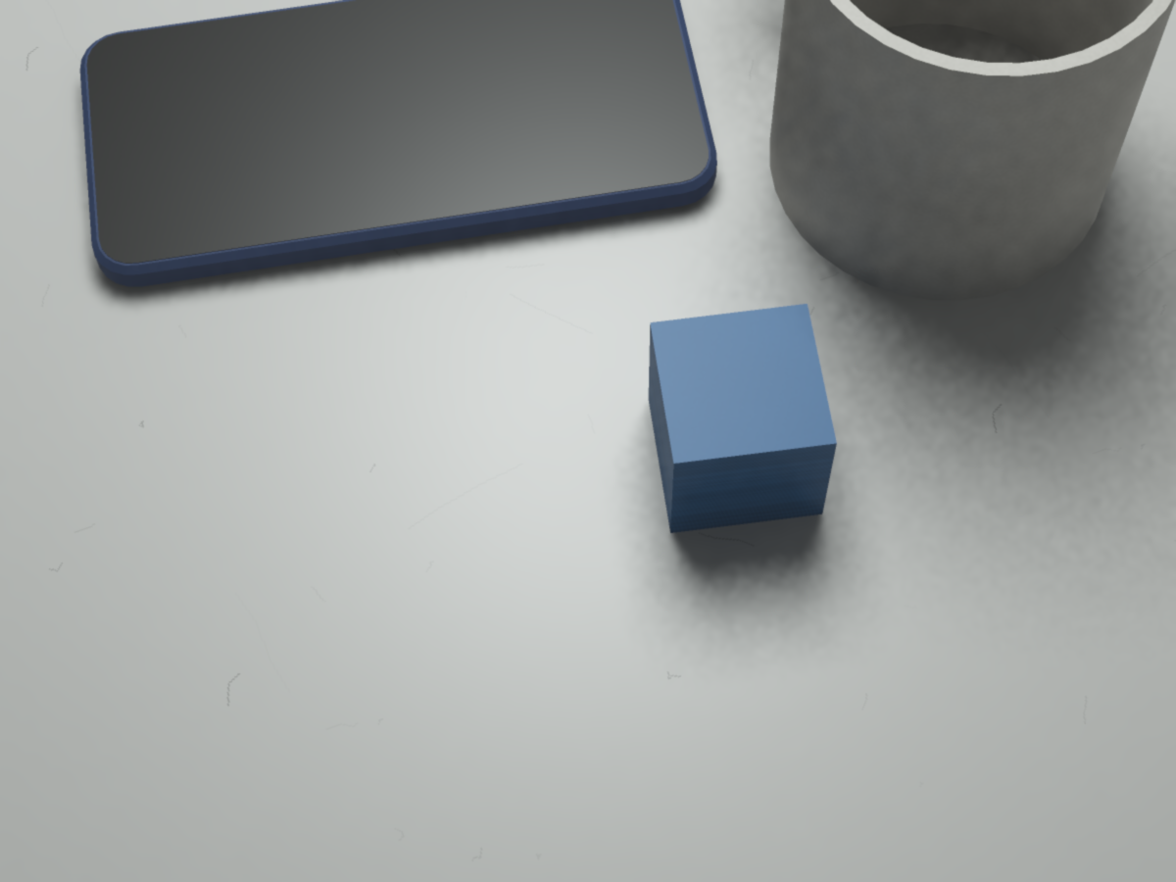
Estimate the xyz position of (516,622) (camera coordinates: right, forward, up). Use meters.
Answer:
(-0.015, 0.423, -0.037)

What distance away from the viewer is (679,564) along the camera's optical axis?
1.407ft

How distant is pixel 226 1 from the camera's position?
500mm

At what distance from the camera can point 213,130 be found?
47.2 cm

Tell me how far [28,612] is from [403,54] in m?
0.155

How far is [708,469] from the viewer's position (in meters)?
0.408

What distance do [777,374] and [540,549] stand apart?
0.206ft

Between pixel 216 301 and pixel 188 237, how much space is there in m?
0.015

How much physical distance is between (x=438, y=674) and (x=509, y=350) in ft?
0.253

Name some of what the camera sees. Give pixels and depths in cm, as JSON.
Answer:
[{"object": "block", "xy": [740, 417], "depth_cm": 40.8}]

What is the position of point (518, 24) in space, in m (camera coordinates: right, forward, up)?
(-0.016, 0.485, 0.098)

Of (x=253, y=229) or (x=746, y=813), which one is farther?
(x=253, y=229)

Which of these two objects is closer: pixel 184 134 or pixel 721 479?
pixel 721 479

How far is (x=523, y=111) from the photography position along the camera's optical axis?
47.3 centimetres

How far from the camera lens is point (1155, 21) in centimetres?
39.2

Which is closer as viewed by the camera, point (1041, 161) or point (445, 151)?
point (1041, 161)

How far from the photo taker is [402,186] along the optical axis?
46.4 cm

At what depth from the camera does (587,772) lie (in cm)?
40.8
